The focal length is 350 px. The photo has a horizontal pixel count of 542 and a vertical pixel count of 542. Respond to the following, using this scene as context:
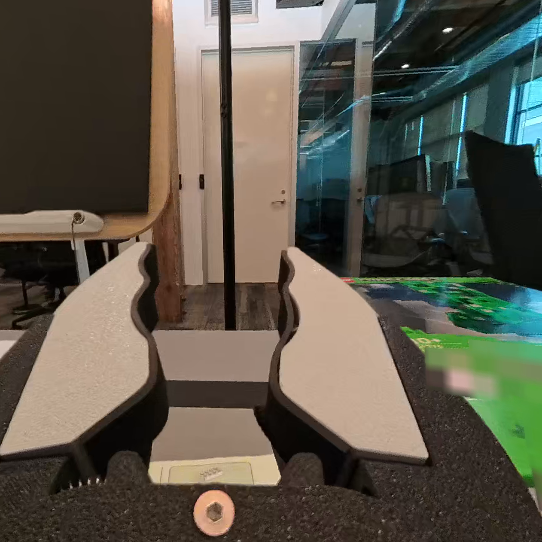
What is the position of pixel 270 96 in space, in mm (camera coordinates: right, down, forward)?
(-53, -1778, 3573)

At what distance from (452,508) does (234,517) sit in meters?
0.034

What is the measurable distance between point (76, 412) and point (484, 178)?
999mm

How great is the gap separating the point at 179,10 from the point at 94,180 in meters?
3.919

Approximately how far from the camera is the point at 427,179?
4.538 m

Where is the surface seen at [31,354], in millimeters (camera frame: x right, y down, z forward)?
(-55, 19, 71)

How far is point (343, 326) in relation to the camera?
3.63 inches

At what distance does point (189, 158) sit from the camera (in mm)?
3523

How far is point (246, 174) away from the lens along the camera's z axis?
12.141 feet

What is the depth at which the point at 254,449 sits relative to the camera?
25.0cm

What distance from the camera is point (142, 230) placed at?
31.0 centimetres

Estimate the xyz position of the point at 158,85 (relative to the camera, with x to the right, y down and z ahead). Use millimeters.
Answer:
(-113, -181, 324)

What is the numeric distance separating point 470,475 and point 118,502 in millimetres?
57

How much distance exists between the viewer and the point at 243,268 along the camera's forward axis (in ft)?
12.778

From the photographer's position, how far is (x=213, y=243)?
12.527 ft

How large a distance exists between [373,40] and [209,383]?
3.897 meters

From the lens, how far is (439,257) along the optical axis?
315.5 centimetres
